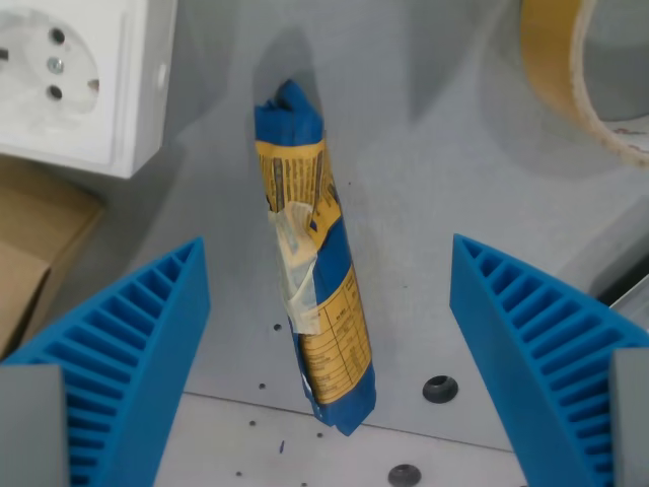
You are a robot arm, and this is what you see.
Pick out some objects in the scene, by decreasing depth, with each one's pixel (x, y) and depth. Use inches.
- blue and yellow wrapper: [319, 286], 9.5 in
- brown cardboard box: [46, 220], 8.9 in
- yellow tape roll: [554, 32], 8.0 in
- white power socket: [84, 83], 8.0 in

